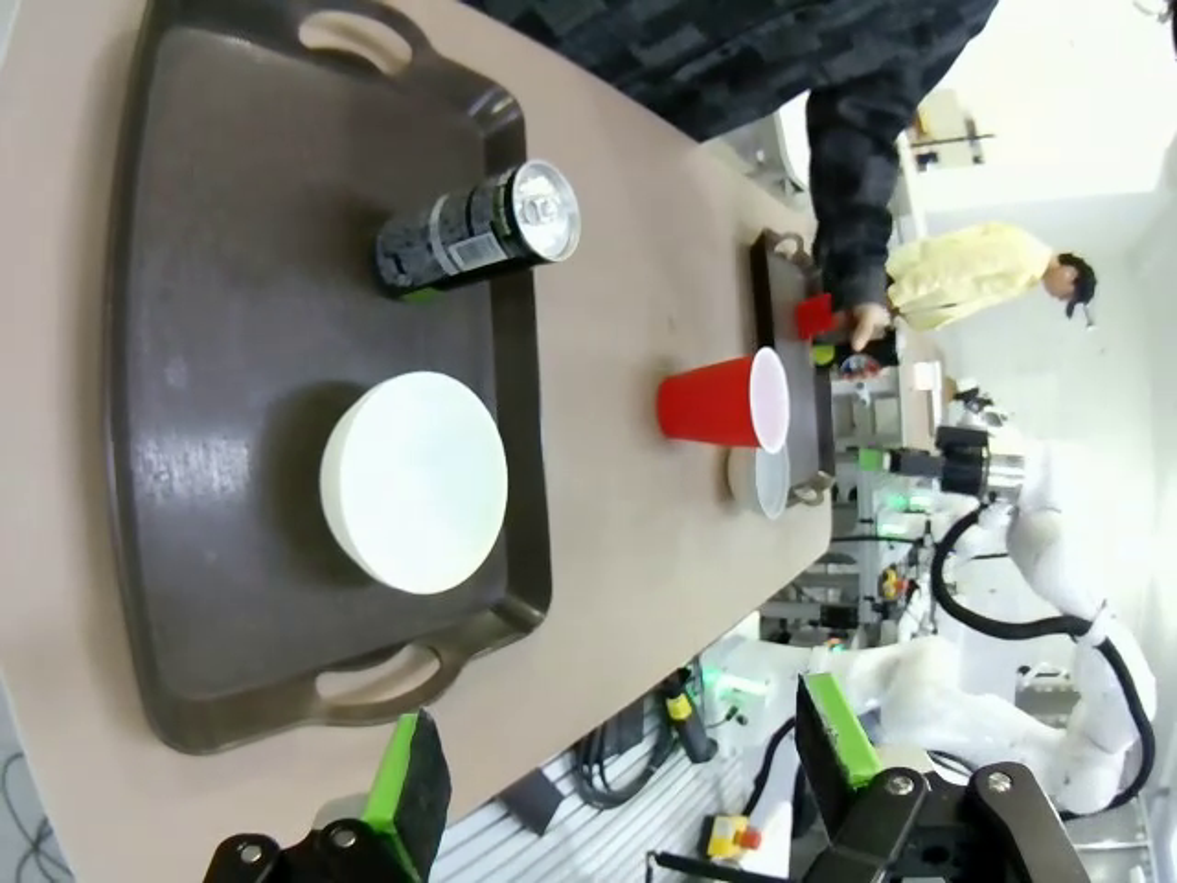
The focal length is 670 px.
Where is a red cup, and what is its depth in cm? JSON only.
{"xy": [729, 403], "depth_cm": 59.8}
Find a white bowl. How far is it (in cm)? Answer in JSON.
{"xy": [414, 460], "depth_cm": 34.0}
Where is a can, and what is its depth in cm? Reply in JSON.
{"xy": [517, 221], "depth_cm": 30.3}
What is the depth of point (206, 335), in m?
0.294
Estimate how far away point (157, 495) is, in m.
0.273
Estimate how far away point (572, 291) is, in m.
0.567
